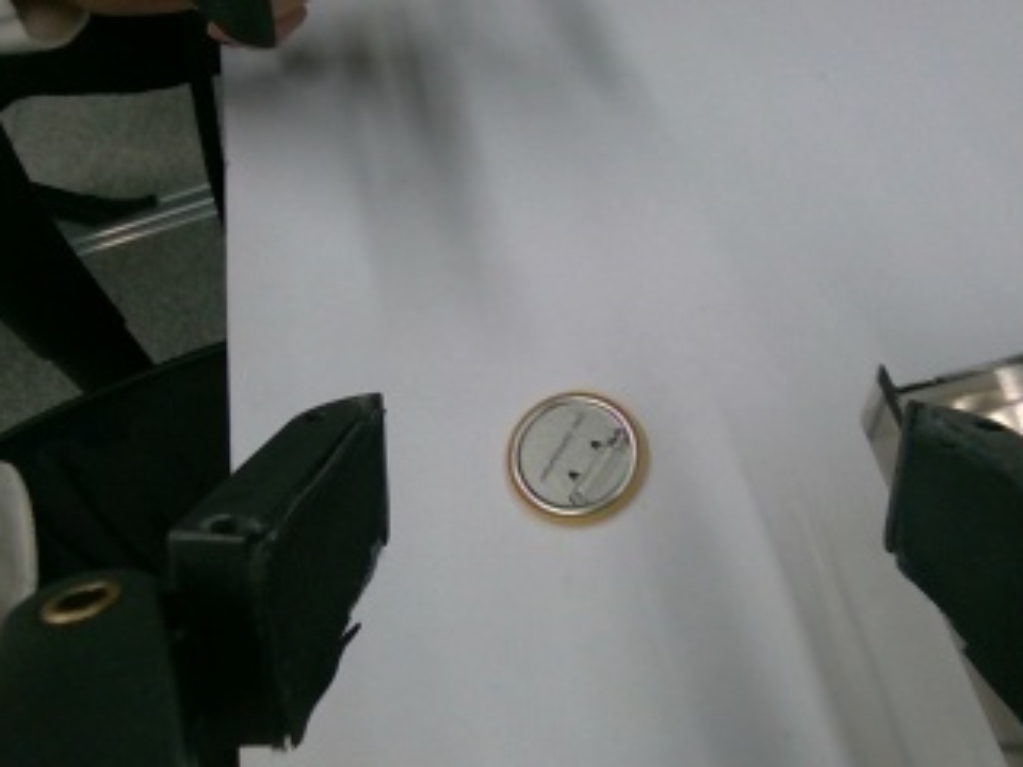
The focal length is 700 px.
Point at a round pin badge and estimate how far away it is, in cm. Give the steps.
Location: (577, 445)
Opposite edges: (509, 457), (644, 457)
Size in pixels = 644 - 509 = 135 px
Actual size ≈ 4.4 cm
Distance = focal length * actual size / size in pixels = 700 * 4.4 / 135 = 22.8 cm
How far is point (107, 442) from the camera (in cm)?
38.6
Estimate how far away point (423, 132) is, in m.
0.310
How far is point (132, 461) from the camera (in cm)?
37.1
